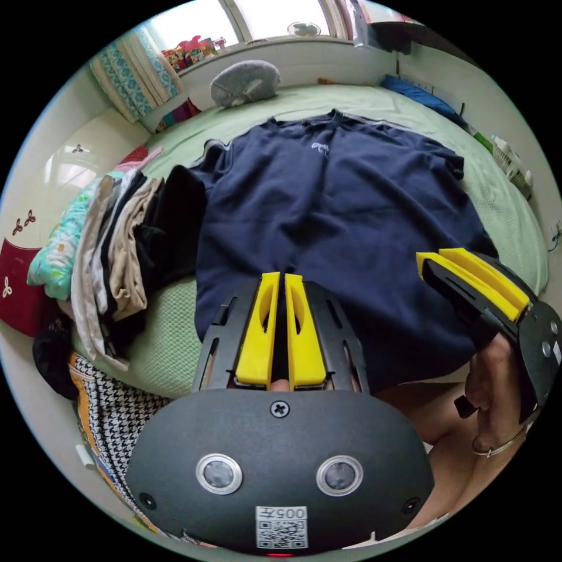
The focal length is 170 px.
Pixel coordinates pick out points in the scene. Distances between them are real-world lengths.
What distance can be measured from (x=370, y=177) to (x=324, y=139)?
18.6cm

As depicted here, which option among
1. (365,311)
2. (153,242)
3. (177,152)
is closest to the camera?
(365,311)

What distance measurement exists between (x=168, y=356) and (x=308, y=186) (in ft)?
1.392

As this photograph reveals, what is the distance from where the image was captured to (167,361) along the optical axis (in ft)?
0.838

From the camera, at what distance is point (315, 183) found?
276 millimetres

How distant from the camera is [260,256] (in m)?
0.253

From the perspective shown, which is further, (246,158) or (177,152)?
(177,152)

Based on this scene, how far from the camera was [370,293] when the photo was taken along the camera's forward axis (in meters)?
0.202

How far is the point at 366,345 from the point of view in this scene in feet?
0.630

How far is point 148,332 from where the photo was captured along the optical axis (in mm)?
278

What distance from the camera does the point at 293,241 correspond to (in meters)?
0.254

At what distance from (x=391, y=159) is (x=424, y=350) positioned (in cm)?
39.3

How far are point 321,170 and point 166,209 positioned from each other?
326 millimetres

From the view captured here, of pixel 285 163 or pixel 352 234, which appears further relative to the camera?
pixel 285 163

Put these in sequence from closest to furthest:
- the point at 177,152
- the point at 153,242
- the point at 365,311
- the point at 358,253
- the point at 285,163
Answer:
the point at 365,311 < the point at 358,253 < the point at 153,242 < the point at 285,163 < the point at 177,152

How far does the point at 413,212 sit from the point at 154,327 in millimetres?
549

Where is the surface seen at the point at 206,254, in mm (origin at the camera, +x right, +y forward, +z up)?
(-133, 262, 52)

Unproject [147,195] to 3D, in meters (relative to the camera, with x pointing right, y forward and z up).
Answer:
(-0.361, 0.308, 0.238)

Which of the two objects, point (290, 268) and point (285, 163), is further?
point (285, 163)

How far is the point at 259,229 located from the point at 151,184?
37.7cm

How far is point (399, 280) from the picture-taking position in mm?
205

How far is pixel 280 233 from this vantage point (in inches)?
10.21

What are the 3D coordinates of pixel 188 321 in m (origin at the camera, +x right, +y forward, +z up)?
(-0.174, 0.268, -0.068)
